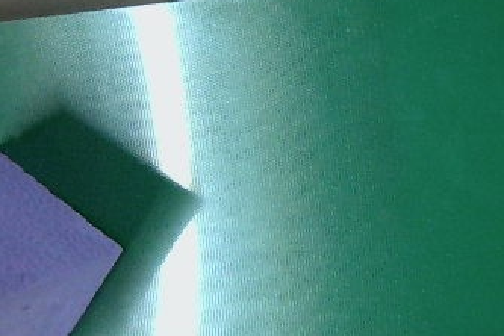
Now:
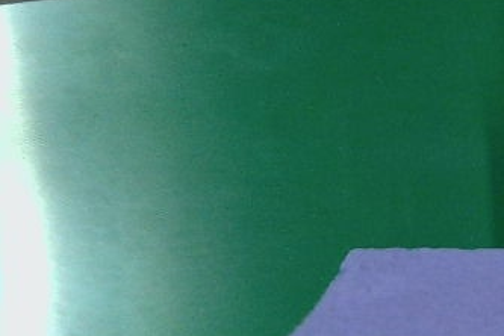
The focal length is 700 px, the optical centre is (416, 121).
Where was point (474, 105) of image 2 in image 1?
out of view
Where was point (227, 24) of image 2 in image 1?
out of view
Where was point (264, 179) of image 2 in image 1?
out of view
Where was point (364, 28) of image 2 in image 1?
out of view
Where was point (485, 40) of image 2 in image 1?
out of view
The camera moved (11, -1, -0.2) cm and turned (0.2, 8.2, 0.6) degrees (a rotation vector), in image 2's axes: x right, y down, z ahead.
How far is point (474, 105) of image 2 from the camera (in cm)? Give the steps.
Match in image 1: out of view, so can't triangulate
Depth: about 22.6 cm
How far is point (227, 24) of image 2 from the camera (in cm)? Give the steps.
Match in image 1: out of view, so can't triangulate
Depth: about 22.2 cm
